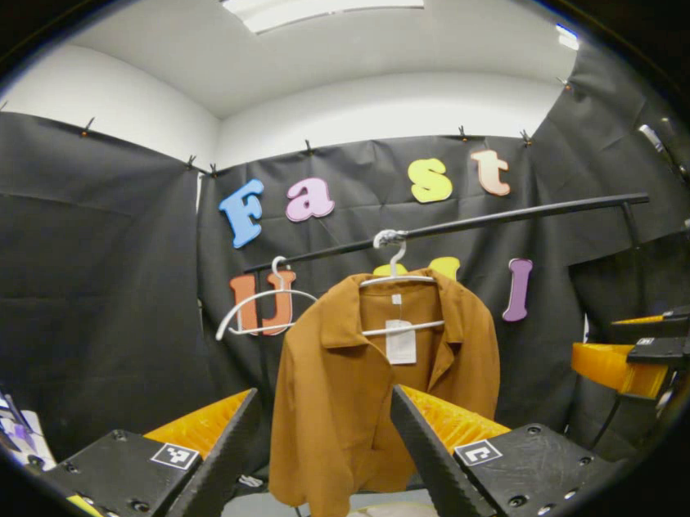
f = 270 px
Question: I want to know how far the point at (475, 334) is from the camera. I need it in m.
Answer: About 0.393 metres from the camera.

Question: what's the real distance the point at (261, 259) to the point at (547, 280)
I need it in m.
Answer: 1.192 metres or so.

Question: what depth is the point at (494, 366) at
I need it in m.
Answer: The camera is 0.373 metres from the point at (494, 366).

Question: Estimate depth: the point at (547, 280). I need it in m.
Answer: Approximately 0.811 metres.

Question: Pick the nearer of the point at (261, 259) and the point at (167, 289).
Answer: Looks like the point at (167, 289).

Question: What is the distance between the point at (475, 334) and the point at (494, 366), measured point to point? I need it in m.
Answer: I get 0.082 metres.

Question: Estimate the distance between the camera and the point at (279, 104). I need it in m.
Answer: The depth is 1.620 metres.

